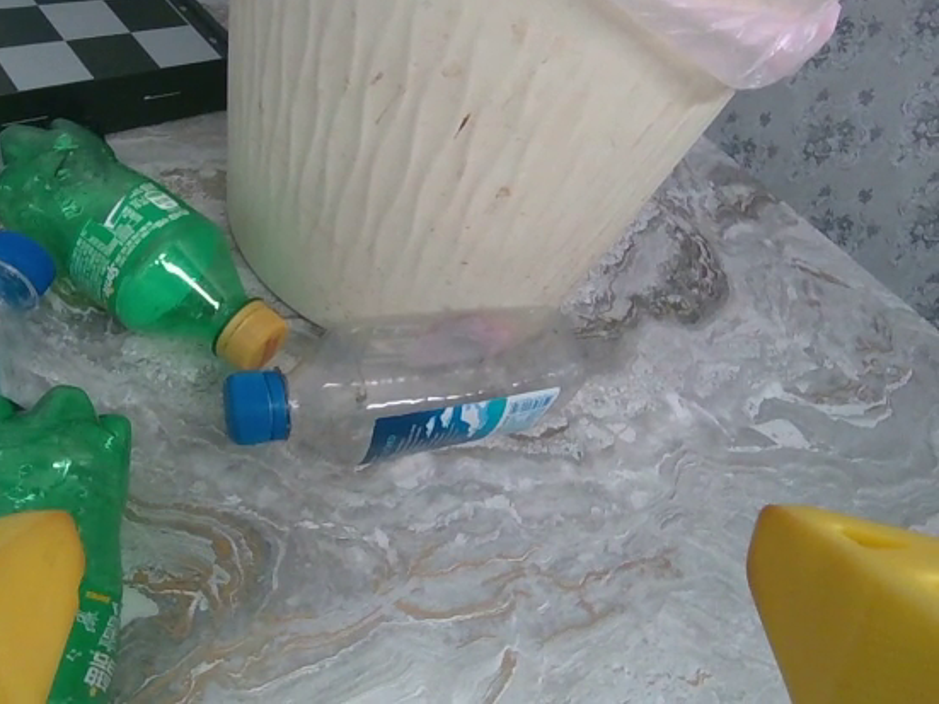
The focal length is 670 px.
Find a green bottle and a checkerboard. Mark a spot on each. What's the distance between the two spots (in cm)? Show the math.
Green bottle: at (130, 244), depth ~ 28.5 cm
Checkerboard: at (11, 31), depth ~ 37.9 cm
Gap in the image plane ~ 16.9 cm
Depth gap = 37.9 - 28.5 = 9.4 cm
Total distance = sqrt(gap in the image plane**2 + depth gap**2) = sqrt(16.9**2 + 9.4**2) = 19.3 cm
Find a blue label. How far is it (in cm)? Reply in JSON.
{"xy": [445, 418], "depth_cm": 28.3}
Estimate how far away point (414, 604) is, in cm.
27.3
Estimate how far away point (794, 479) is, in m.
0.37
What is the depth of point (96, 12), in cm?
41.3
